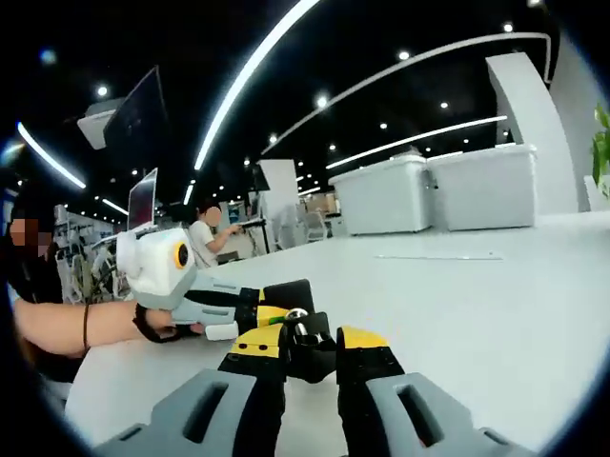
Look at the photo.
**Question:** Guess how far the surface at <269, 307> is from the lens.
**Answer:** 0.188 m

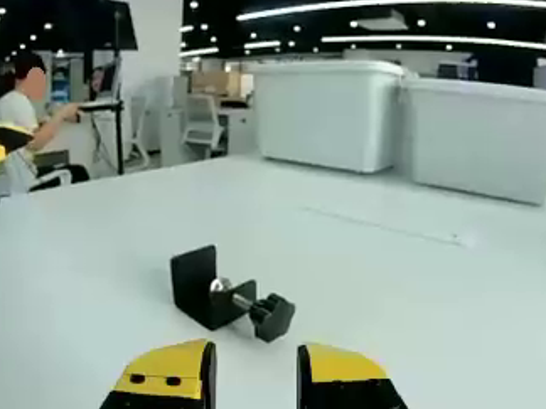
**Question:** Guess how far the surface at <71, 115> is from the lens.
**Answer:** 1.570 m

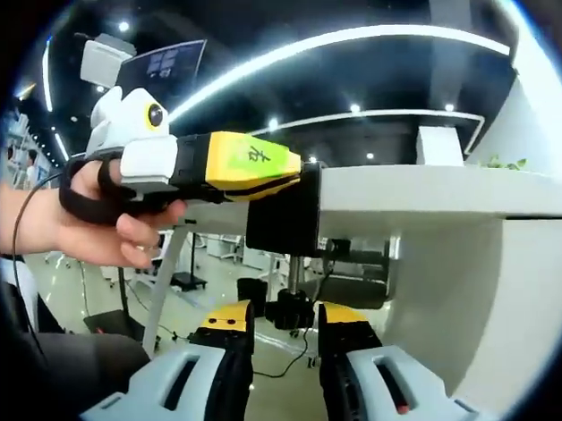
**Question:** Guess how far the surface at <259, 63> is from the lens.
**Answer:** 1.751 m

